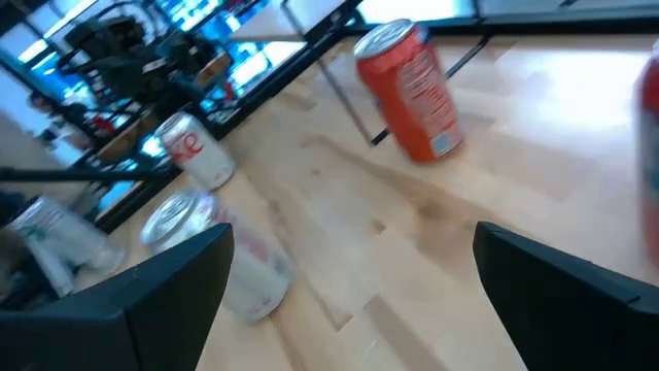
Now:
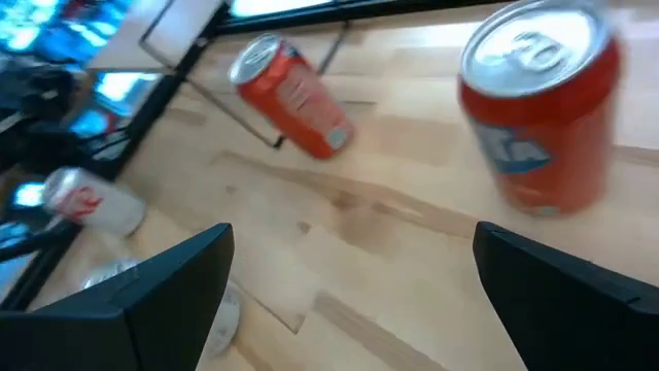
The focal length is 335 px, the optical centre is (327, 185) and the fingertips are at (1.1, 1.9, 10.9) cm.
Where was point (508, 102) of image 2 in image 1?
out of view
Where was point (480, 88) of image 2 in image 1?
out of view
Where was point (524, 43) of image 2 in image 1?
out of view
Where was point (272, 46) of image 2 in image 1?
[405, 28]
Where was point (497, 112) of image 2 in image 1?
out of view
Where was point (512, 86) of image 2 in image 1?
out of view
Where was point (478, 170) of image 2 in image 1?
[616, 217]
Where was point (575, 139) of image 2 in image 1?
out of view
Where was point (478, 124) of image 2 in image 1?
[653, 125]
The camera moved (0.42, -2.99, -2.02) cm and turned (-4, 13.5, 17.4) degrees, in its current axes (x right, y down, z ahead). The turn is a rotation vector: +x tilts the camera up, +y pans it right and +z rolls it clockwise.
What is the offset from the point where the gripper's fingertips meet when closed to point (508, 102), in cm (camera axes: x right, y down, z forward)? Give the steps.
Same point in image 1: out of view, so can't triangulate
Estimated depth ≈ 13.4 cm
Right of the camera = (x - centre x) * depth / focal length = (508 - 327) * 13.4 / 335 = 7.2 cm
Down from the camera = (y - centre y) * depth / focal length = (102 - 185) * 13.4 / 335 = -3.3 cm
Offset = (right, down, depth) - fingertips = (7.2, -3.3, 13.4) - (1.1, 1.9, 10.9) = (6.1, -5.2, 2.5) cm
Would closing now pinch that exact spot? no
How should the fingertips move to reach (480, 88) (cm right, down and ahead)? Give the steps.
Same point in image 1: out of view, so can't triangulate
Estimated depth ≈ 14.1 cm
Right of the camera = (x - centre x) * depth / focal length = (480 - 327) * 14.1 / 335 = 6.4 cm
Down from the camera = (y - centre y) * depth / focal length = (88 - 185) * 14.1 / 335 = -4.1 cm
Offset = (right, down, depth) - fingertips = (6.4, -4.1, 14.1) - (1.1, 1.9, 10.9) = (5.3, -6.0, 3.2) cm
Would closing now pinch that exact spot? no
